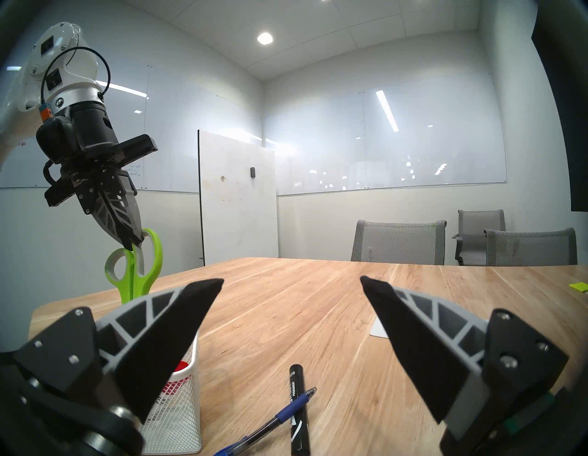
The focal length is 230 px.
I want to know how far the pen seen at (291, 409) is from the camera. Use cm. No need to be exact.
20 cm

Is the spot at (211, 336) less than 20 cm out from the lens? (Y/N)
N

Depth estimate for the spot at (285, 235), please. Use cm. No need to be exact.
326 cm

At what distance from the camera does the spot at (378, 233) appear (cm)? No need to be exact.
114 cm

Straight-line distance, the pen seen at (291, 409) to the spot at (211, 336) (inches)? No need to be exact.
10 in

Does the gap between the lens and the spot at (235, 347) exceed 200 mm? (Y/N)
Y

